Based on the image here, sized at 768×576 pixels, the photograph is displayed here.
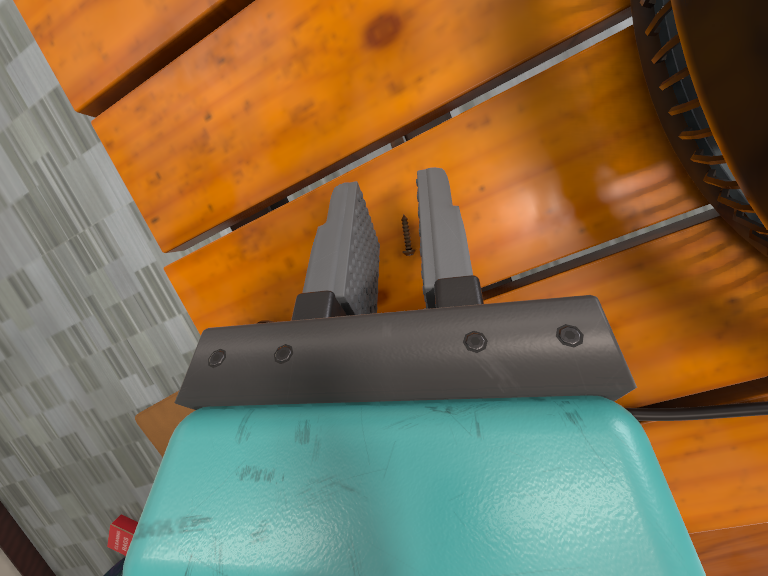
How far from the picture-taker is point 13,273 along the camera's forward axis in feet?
3.794

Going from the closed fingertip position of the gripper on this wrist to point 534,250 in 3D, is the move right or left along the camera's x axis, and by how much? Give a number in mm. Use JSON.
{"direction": "right", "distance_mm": 75}

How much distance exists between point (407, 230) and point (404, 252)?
1.2 centimetres

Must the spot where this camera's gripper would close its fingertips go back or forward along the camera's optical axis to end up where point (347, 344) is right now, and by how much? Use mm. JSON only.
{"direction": "back", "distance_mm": 59}

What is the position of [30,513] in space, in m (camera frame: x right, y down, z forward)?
(-1.754, 1.119, 1.498)

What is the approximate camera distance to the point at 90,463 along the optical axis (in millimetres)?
1339

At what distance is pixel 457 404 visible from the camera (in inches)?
2.27

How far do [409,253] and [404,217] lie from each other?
20 millimetres

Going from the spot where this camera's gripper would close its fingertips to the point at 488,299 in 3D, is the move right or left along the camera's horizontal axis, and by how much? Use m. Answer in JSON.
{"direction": "right", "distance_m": 0.054}

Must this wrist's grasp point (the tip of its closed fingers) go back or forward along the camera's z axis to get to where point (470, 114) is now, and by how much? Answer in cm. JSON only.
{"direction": "forward", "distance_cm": 2.3}

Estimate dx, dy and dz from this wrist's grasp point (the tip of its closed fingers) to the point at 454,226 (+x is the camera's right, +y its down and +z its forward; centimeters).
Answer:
(1.6, 1.3, -3.8)

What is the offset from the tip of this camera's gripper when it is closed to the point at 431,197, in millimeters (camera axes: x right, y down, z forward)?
(11, 2, -28)

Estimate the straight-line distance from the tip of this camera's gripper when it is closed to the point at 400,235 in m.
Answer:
0.043

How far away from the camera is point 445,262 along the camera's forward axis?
0.083 m

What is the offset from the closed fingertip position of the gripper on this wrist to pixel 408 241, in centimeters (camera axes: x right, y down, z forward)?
(0.8, 0.6, 3.8)

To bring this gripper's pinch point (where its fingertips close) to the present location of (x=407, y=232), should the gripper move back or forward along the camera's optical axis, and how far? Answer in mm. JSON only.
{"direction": "forward", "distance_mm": 38}

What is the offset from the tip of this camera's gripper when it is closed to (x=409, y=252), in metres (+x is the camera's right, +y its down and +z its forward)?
(0.009, 0.012, 0.037)

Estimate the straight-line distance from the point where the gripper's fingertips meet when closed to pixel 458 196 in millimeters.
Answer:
51

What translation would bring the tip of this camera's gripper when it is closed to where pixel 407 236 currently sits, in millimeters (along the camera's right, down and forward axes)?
(8, 3, 38)
